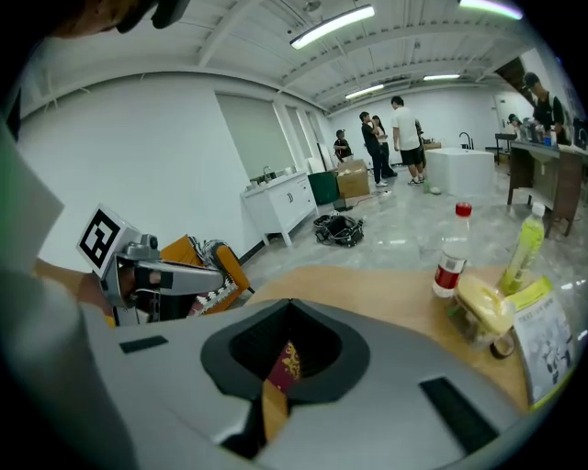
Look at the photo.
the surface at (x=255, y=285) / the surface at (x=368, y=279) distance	1.13 m
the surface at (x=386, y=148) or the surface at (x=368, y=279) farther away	the surface at (x=386, y=148)
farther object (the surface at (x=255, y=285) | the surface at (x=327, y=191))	the surface at (x=327, y=191)
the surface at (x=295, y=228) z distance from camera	2.20 m
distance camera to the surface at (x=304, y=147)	3.32 m
